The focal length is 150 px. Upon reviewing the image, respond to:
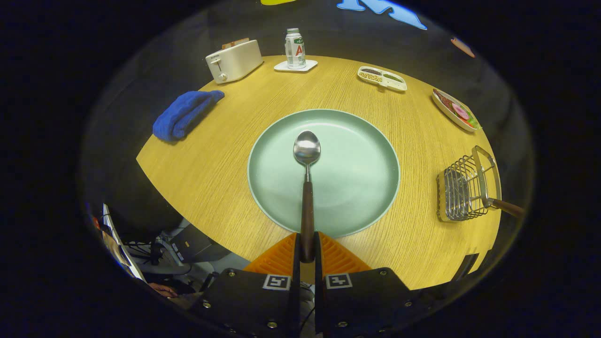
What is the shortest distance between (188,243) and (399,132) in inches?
37.50

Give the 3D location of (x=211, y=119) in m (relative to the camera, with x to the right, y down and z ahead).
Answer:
(-0.229, -0.156, 0.302)

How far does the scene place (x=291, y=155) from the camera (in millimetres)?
227

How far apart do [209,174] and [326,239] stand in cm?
21.9

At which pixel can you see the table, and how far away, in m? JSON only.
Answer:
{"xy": [225, 155], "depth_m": 0.245}

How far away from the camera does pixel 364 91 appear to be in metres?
0.322

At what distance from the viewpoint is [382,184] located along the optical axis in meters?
0.192

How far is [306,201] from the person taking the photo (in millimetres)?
170

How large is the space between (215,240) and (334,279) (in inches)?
7.38

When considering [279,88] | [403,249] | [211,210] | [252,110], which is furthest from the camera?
[279,88]

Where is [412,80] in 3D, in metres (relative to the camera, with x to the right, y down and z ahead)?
(0.444, -0.444, 0.388)

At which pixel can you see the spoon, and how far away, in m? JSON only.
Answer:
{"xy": [307, 188], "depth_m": 0.184}

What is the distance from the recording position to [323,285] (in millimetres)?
63

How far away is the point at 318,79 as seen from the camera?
1.173 ft

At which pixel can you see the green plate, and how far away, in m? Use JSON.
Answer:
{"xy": [371, 141], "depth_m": 0.224}

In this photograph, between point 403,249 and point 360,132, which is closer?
point 403,249

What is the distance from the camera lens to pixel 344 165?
0.710ft

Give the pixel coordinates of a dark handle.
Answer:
(507, 205)

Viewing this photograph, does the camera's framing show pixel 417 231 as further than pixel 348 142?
No

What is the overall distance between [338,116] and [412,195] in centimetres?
18.8

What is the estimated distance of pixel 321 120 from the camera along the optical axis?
0.247 metres
